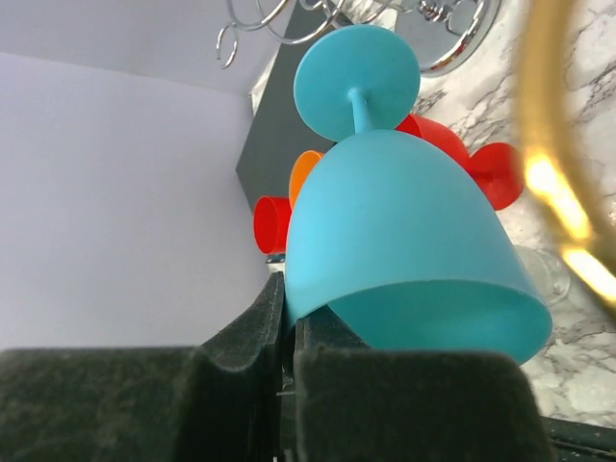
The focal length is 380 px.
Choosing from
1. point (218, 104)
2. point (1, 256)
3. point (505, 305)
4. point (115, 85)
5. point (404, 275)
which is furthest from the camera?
point (218, 104)

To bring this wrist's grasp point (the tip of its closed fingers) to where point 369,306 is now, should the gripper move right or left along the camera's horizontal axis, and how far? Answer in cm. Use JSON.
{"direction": "right", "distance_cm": 2.9}

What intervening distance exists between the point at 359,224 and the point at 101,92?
94.0 centimetres

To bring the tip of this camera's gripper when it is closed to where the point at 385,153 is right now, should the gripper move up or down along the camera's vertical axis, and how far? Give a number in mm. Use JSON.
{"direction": "up", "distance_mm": 46}

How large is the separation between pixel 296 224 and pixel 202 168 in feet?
2.820

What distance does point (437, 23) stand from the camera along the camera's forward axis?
45.7 cm

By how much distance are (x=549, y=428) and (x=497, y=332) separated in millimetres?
338

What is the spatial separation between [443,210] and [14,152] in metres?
0.894

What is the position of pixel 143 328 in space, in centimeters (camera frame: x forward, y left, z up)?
(78.0, 34.7, -19.7)

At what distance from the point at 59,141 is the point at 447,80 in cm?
76.0

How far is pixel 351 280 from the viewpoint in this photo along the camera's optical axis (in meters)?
0.093

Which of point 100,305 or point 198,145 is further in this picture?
point 198,145

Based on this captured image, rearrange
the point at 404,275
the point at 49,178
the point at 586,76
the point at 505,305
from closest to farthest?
the point at 404,275 → the point at 505,305 → the point at 586,76 → the point at 49,178

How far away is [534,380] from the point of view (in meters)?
0.383

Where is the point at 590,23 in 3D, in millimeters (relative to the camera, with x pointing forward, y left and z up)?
(340, -254, 191)

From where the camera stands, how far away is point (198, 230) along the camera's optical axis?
2.918ft

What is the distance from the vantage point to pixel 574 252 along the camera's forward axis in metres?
0.352

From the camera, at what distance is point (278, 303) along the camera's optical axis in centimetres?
10.8

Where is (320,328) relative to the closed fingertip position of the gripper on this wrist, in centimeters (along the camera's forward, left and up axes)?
(-6.0, -0.8, -0.3)

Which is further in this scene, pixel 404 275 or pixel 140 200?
pixel 140 200

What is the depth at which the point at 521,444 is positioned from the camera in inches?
1.12

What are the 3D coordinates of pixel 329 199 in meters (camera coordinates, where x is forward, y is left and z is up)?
(0.119, -0.006, 0.011)

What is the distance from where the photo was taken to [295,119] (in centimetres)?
70.0

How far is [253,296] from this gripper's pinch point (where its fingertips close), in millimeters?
797

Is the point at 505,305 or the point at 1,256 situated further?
the point at 1,256

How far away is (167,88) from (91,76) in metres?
0.166

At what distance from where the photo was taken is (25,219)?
0.715m
